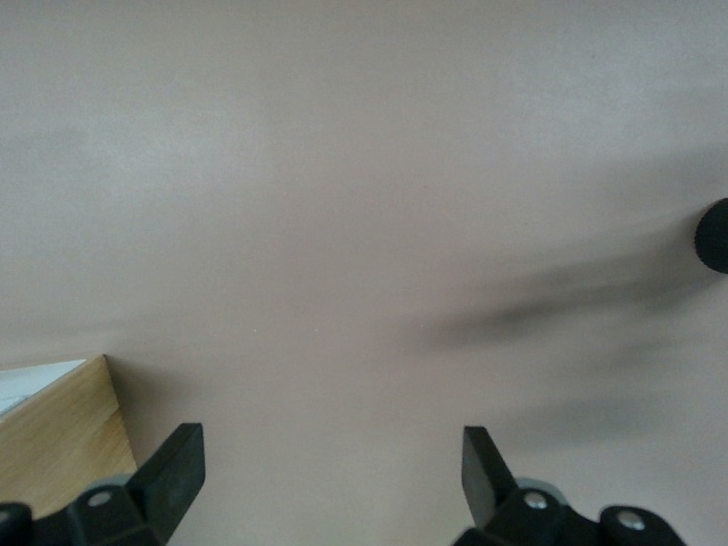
**Question:** I'm checking: the surface at <507, 419> further than 1 m from the camera?
**Answer:** No.

**Question:** Measure how far the surface at <306, 275> and the surface at <578, 49> are from each other.
**Answer:** Approximately 0.401 m.

**Question:** depth check: the surface at <195, 35> vs the surface at <484, 386>, which is farther
**Answer:** The surface at <484, 386>.

**Question:** Compute the depth of the surface at <306, 275> in camera coordinates.
**Answer:** Approximately 0.537 m.

**Question:** Work out how far the surface at <578, 49> is from the camera's viewpoint.
**Answer:** Approximately 0.484 m.

